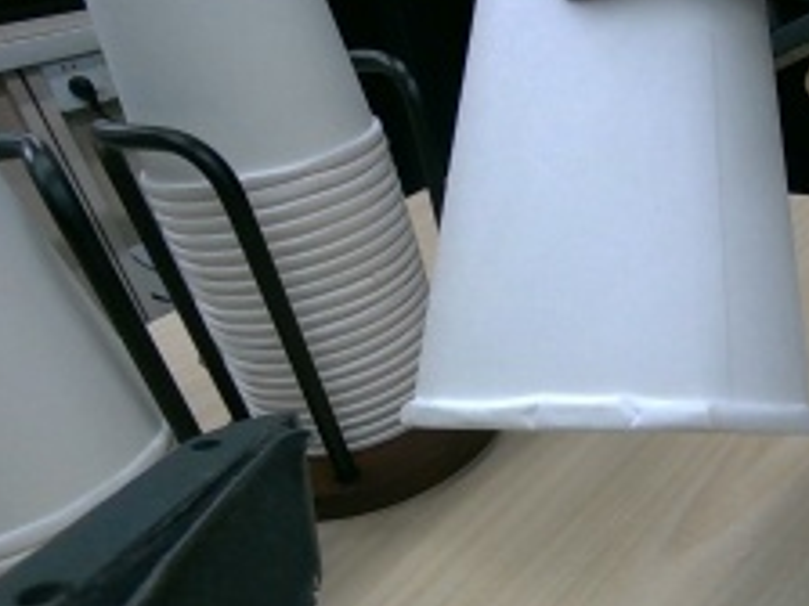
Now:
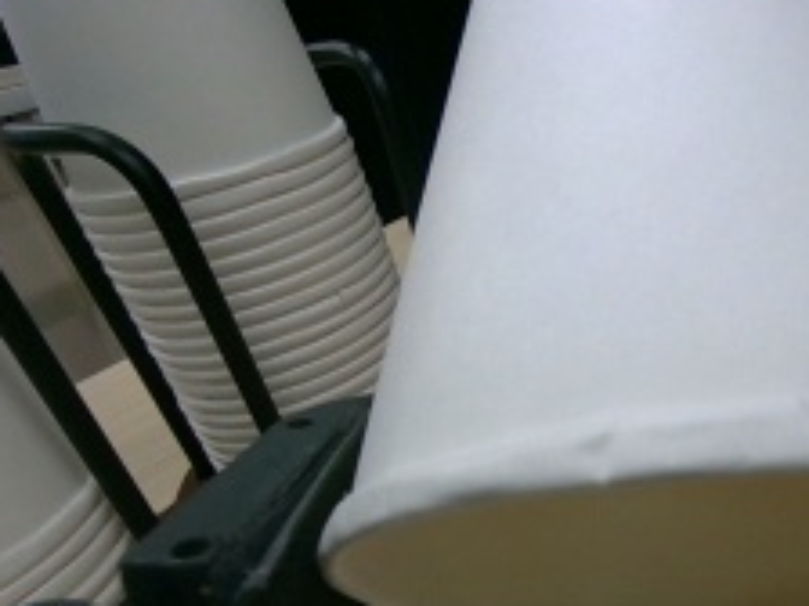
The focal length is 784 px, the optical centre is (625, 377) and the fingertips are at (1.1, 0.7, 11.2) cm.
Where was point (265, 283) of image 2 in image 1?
[312, 264]
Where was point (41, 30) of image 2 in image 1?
[132, 37]
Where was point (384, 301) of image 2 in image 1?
[410, 281]
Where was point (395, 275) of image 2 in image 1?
[419, 261]
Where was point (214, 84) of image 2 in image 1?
[275, 91]
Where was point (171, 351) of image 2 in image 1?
[225, 319]
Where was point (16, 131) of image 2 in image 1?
[103, 129]
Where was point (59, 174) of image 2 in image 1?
[133, 162]
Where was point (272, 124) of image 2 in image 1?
[321, 125]
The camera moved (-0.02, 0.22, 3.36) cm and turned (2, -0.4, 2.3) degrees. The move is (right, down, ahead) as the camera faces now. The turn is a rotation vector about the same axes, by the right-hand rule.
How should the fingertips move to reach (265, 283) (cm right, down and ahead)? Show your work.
In image 1: (312, 264)
Lens distortion: small
With the camera's turn undone = (312, 264) rotated by (-2, 0.4, -2.3) degrees = (316, 305)
Shift in x = 316 - 265 = 51 px
Pixels from centre = 316 - 625 = -309 px
Depth = (focal length * move right - pixels from centre * move ahead) / shift = (784 * (-0.02) - (-309) * 3.36) / 51 = (-15.68 - (-1038.24)) / 51 = 1022.56 / 51 = 20.1 cm
Right of the camera = (x - centre x) * depth / focal length = (265 - 625) * 20.1 / 784 = -9.2 cm
Down from the camera = (y - centre y) * depth / focal length = (283 - 377) * 20.1 / 784 = -2.4 cm
Offset = (right, down, depth) - fingertips = (-9.2, -2.4, 20.1) - (1.1, 0.7, 11.2) = (-10.3, -3.1, 8.9) cm
If I closed now, would that point be between the fingertips? no
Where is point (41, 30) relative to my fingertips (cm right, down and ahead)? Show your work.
In image 1: (132, 37)
Lens distortion: small
With the camera's turn undone = (132, 37) rotated by (-2, 0.4, -2.3) degrees = (134, 90)
Shift in x = 134 - 41 = 93 px
Pixels from centre = 134 - 625 = -491 px
Depth = (focal length * move right - pixels from centre * move ahead) / shift = (784 * (-0.02) - (-491) * 3.36) / 93 = (-15.68 - (-1649.76)) / 93 = 1634.08 / 93 = 17.6 cm
Right of the camera ~ -13.3 cm
Down from the camera ~ -7.9 cm
Offset = (right, down, depth) - fingertips = (-13.3, -7.9, 17.6) - (1.1, 0.7, 11.2) = (-14.4, -8.6, 6.4) cm
If I closed now, would that point be between the fingertips? no
